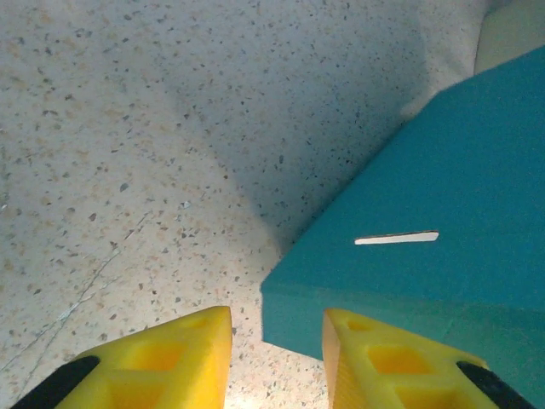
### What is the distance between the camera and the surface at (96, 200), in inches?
5.8 in from the camera.

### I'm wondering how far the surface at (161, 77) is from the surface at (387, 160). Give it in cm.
Best guess: 15.0 cm.

